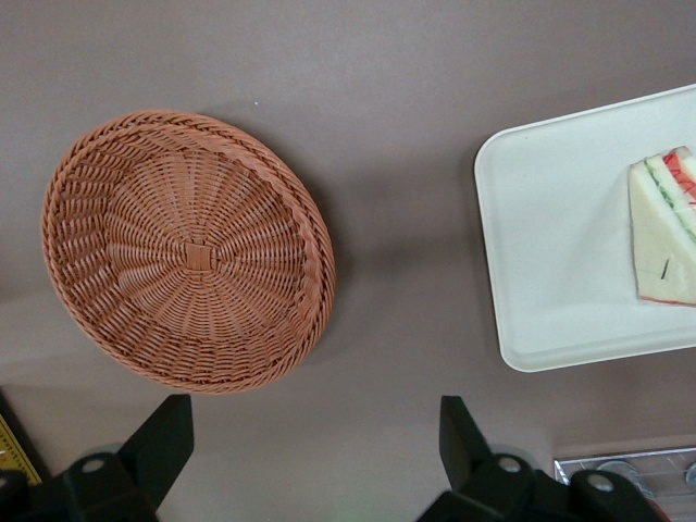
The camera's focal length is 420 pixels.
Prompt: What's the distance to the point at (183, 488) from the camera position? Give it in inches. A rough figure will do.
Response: Roughly 24 inches

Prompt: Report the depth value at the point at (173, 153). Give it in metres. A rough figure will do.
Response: Roughly 0.41 metres

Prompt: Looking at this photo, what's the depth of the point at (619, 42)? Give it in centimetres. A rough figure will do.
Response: Roughly 36 centimetres

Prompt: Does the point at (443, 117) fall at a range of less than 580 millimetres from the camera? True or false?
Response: True

